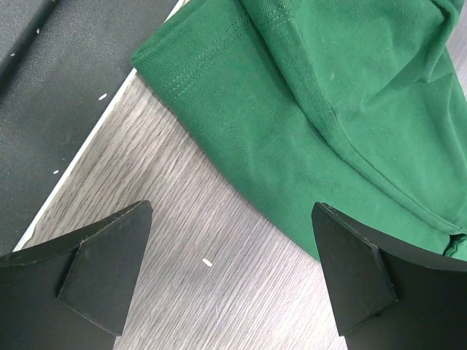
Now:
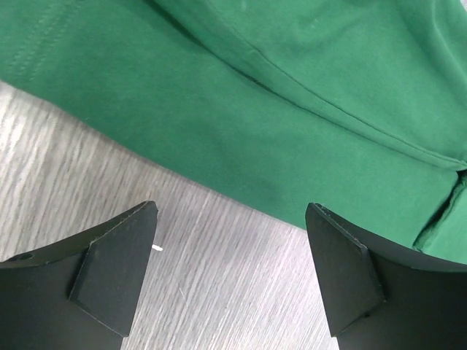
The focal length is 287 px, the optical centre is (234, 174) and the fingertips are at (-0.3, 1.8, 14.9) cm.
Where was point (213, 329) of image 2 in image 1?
out of view
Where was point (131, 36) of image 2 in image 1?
[245, 80]
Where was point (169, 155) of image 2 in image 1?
[245, 179]
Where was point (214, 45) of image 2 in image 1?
[303, 99]
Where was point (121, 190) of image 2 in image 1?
[195, 206]
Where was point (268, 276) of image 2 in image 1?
[287, 308]
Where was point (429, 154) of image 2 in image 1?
[432, 215]
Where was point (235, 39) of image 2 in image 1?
[321, 99]
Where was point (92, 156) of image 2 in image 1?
[181, 172]
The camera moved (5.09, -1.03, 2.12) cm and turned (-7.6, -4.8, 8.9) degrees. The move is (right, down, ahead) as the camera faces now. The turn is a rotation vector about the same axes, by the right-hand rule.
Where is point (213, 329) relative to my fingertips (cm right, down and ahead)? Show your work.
In image 1: out of view, so can't triangulate
Estimated depth ≈ 20.8 cm
Right of the camera = (x - centre x) × depth / focal length = (213 - 234) × 20.8 / 287 = -1.5 cm
Down from the camera = (y - centre y) × depth / focal length = (329 - 174) × 20.8 / 287 = 11.2 cm
Offset = (right, down, depth) - fingertips = (-1.5, 11.2, 20.8) - (-0.3, 1.8, 14.9) = (-1.2, 9.4, 5.9) cm
If I closed now, would that point be between the fingertips? no
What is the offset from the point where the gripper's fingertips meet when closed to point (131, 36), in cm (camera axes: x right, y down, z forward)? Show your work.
In image 1: (245, 80)
Lens distortion: small
With the camera's turn undone = (245, 80) rotated by (7.6, 4.8, -8.9) degrees = (252, 33)
Disparity in x = 252 - 131 = 121 px
Pixels from centre = 252 - 234 = 18 px
Depth = (focal length × move right - pixels from centre × move ahead) / disparity = (287 × 5.09 - 18 × 2.12) / 121 = (1460.83 - 38.16) / 121 = 1422.67 / 121 = 11.8 cm
Right of the camera = (x - centre x) × depth / focal length = (131 - 234) × 11.8 / 287 = -4.2 cm
Down from the camera = (y - centre y) × depth / focal length = (36 - 174) × 11.8 / 287 = -5.7 cm
Offset = (right, down, depth) - fingertips = (-4.2, -5.7, 11.8) - (-0.3, 1.8, 14.9) = (-3.9, -7.5, -3.1) cm
If I closed now, would that point be between the fingertips? no
